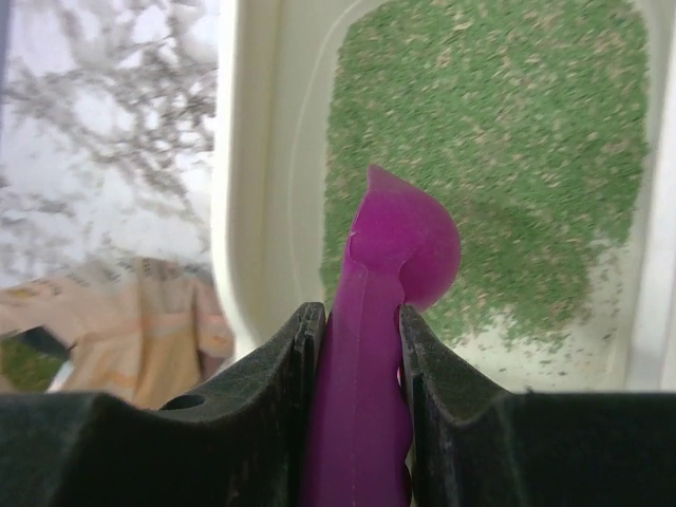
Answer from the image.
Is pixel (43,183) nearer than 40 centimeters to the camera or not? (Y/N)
N
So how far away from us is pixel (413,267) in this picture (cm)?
17.1 centimeters
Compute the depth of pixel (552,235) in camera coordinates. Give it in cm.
29.8 centimeters
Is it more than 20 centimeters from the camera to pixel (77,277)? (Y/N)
Y
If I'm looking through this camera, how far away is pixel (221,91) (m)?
0.267 meters
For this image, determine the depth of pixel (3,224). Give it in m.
0.660 meters
